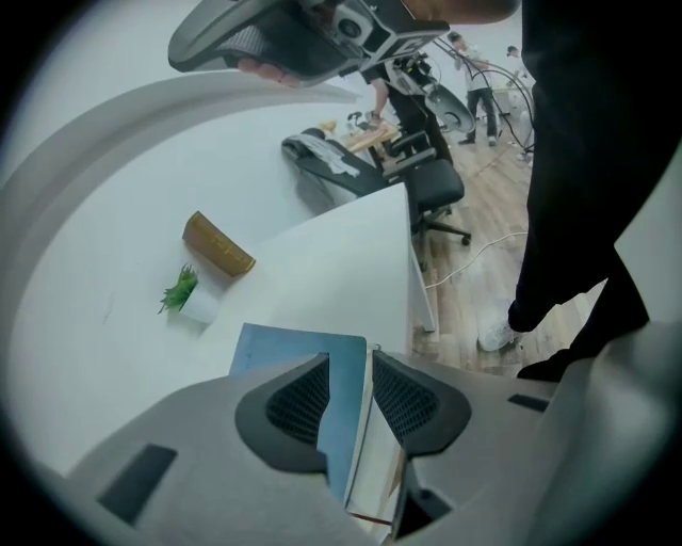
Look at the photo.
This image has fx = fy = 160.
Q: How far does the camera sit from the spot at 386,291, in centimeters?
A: Roughly 18.1 centimeters from the viewpoint.
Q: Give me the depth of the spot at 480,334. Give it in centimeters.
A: Maybe 59.5 centimeters.
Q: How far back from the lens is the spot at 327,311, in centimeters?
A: It's about 20.7 centimeters away.
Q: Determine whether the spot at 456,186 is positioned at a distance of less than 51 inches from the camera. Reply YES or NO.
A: YES
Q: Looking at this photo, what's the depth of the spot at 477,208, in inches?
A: It's about 41.4 inches away.
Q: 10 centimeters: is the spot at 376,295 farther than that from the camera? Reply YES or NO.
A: YES
